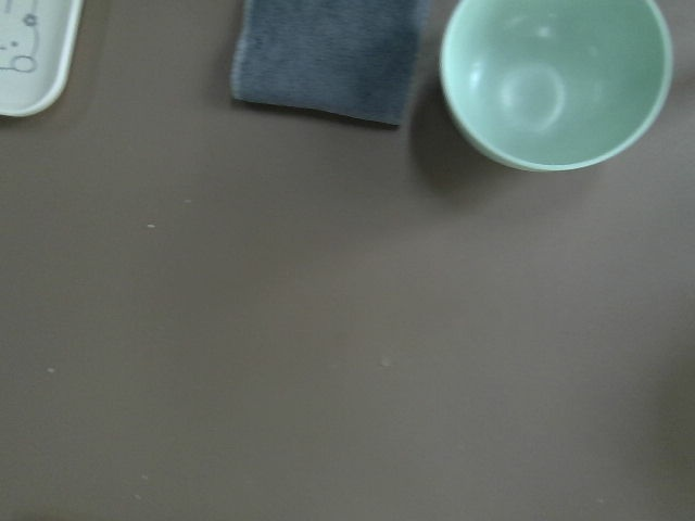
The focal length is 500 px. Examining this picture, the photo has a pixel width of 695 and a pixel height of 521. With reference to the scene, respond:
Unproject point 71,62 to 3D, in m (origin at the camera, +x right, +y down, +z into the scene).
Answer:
(-0.202, -0.143, 0.365)

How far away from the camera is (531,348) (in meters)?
0.343

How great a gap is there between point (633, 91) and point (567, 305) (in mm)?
142

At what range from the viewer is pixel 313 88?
351mm

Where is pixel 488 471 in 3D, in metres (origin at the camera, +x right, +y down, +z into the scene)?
(0.094, 0.144, 0.340)

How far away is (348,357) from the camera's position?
0.347 metres

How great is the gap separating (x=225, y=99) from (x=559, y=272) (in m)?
0.265

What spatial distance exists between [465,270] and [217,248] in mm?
174

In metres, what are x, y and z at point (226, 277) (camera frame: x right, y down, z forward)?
(-0.086, 0.013, 0.352)

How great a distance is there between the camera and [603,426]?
1.111ft

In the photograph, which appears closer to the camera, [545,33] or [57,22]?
[545,33]

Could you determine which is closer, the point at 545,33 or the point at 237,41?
the point at 545,33

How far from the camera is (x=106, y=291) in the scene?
0.355m

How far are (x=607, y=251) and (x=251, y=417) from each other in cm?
27.0

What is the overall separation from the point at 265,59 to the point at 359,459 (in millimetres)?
285

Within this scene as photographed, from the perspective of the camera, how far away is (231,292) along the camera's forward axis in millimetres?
352

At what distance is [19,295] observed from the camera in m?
0.357

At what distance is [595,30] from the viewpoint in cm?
32.2

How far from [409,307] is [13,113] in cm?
31.2

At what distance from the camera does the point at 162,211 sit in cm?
35.7
